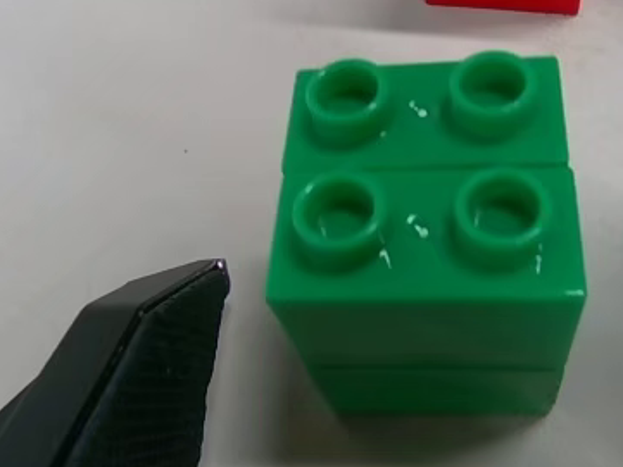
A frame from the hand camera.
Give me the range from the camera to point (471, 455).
0.09 meters.
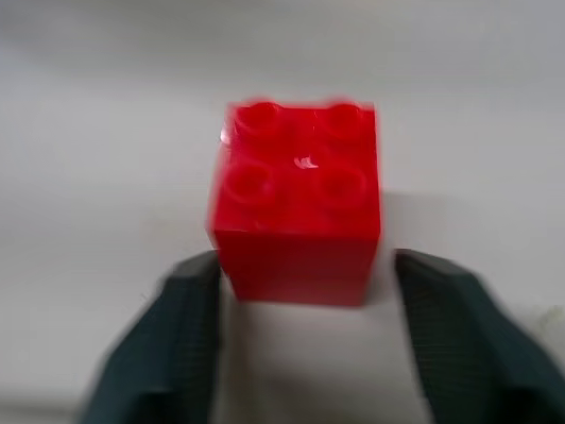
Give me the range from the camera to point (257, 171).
0.08 meters.
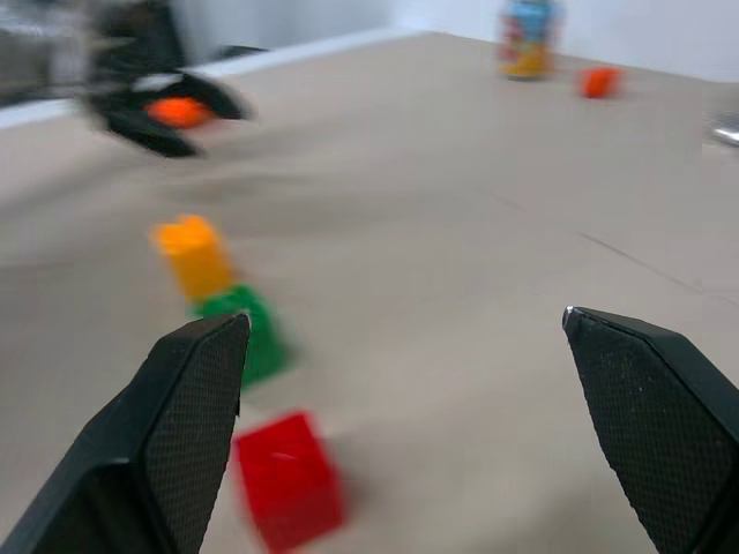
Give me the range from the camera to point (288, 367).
0.22 meters.
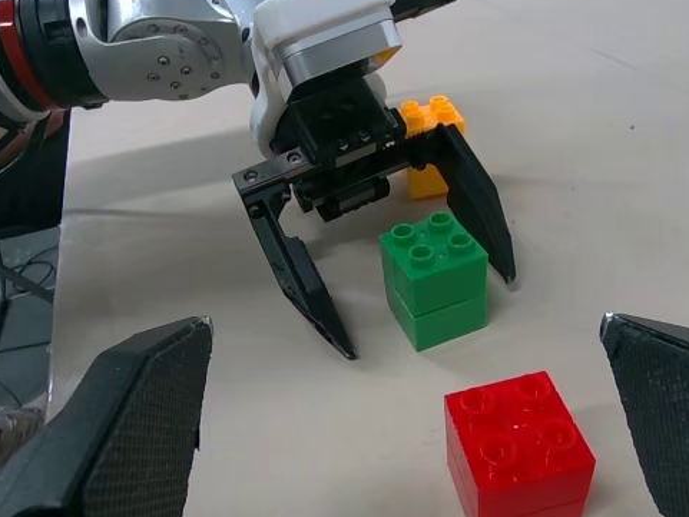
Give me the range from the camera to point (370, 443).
0.18 meters.
